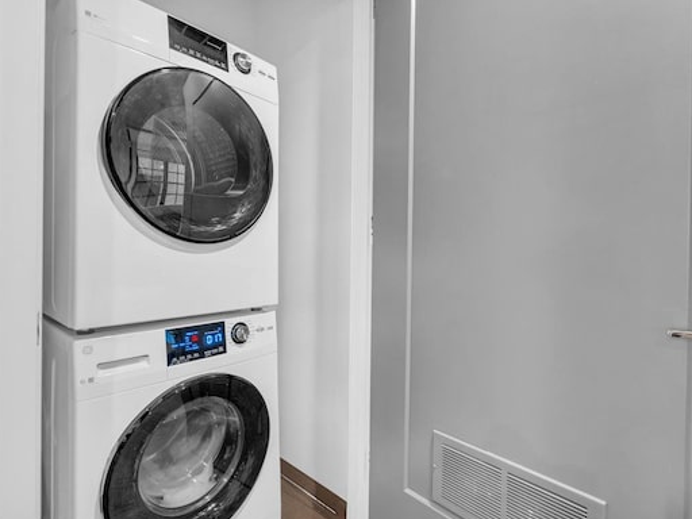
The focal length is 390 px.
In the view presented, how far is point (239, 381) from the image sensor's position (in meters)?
1.24

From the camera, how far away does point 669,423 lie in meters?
0.83

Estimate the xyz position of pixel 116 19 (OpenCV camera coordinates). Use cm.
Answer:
(-60, -63, 101)

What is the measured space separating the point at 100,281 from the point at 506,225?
1.07 meters

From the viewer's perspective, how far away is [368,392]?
145 centimetres

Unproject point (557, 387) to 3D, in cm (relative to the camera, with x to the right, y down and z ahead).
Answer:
(52, 31, 98)

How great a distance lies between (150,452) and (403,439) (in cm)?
79

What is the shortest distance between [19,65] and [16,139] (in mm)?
174

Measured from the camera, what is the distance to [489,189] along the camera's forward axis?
3.60 ft

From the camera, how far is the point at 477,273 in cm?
112

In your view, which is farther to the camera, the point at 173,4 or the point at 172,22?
the point at 173,4

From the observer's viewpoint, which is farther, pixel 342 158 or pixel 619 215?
pixel 342 158

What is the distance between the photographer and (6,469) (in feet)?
2.97

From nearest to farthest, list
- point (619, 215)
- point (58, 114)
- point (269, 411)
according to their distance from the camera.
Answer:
point (619, 215), point (58, 114), point (269, 411)

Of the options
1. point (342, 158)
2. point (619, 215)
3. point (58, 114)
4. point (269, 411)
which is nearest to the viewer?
point (619, 215)

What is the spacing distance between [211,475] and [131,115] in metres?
1.10

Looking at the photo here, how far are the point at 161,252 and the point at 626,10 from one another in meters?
1.26

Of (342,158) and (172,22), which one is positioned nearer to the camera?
(172,22)

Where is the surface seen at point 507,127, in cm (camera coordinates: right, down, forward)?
(43, -35, 105)

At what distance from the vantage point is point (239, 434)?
127 centimetres

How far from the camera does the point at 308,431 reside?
1759 millimetres

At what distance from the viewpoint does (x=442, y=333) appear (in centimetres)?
121

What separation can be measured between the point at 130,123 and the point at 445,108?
89cm
